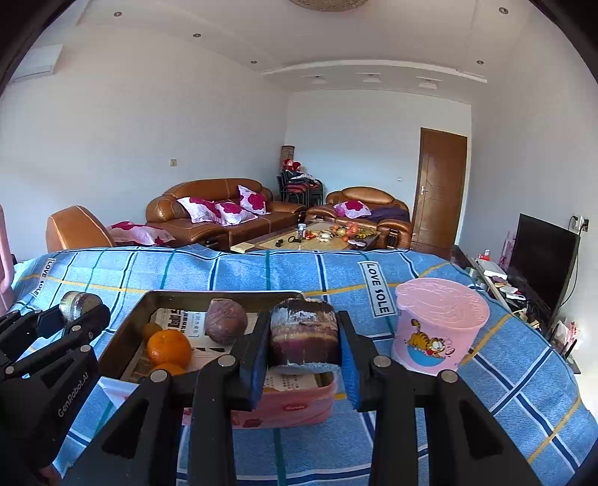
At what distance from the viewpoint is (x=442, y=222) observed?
3.565 metres

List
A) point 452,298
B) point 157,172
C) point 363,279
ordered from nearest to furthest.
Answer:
1. point 452,298
2. point 363,279
3. point 157,172

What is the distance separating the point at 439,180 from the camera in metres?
3.378

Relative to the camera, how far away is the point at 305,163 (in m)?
4.215

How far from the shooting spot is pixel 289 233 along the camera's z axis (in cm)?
193.3

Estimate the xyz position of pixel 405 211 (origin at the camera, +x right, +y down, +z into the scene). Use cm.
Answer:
(157.7, -69.9, 319.6)

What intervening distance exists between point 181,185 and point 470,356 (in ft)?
9.253

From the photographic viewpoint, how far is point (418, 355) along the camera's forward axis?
18.5cm

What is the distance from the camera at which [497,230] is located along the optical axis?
202.2 cm

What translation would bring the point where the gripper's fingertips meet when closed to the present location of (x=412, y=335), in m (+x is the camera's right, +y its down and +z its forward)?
(0.103, 0.037, 0.059)

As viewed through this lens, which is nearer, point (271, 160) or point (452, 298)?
point (452, 298)

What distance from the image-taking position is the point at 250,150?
3.451 meters

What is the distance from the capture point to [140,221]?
6.818 feet

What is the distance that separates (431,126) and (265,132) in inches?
118.19

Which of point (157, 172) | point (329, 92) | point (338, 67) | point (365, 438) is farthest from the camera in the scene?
point (329, 92)

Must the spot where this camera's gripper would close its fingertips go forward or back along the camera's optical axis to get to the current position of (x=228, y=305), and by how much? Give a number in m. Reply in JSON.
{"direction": "forward", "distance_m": 0.099}

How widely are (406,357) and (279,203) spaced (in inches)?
137.00

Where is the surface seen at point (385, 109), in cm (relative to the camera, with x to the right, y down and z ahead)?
(154.2, -270.8, 336.2)

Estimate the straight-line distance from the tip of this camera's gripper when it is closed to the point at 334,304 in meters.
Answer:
0.183

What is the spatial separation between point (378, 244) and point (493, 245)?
1.588 meters

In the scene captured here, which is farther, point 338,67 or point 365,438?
point 338,67

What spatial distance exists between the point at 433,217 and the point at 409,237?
1240mm

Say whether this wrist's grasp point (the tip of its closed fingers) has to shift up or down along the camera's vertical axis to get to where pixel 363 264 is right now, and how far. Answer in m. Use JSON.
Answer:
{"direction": "up", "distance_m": 0.026}

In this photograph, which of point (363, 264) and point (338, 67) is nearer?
point (363, 264)

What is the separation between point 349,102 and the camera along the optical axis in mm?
3572

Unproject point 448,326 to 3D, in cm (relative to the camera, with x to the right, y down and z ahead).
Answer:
(12.3, 5.8, 15.8)

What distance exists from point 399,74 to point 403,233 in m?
2.579
